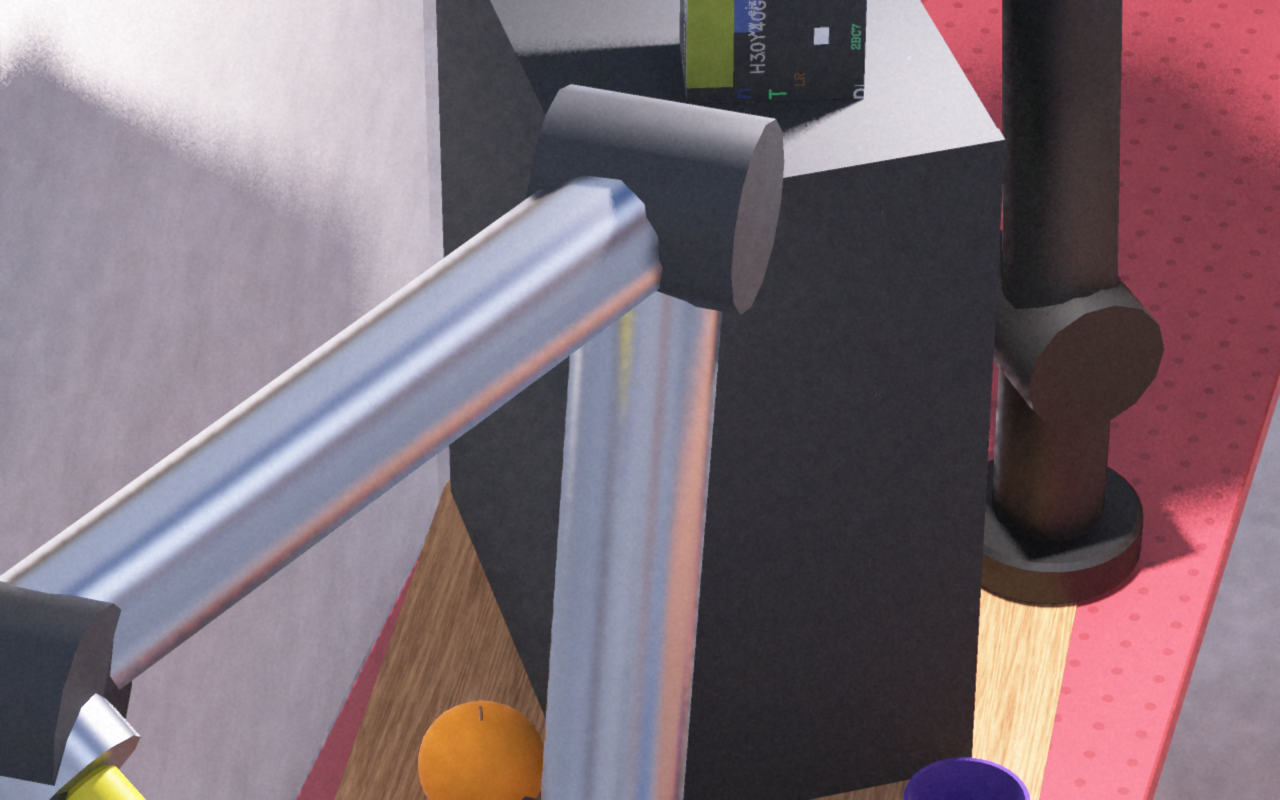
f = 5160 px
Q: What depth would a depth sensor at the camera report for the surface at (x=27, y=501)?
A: approx. 3.60 metres
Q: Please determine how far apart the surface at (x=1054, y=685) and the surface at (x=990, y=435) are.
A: approx. 0.26 metres
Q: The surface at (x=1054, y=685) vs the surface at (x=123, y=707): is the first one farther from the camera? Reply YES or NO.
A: YES
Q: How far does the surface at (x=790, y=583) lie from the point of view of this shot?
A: approx. 3.13 metres
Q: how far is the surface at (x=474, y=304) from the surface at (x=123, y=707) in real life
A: approx. 0.29 metres
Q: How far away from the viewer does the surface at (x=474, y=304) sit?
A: approx. 2.71 metres
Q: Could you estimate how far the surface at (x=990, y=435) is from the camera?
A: approx. 3.54 metres
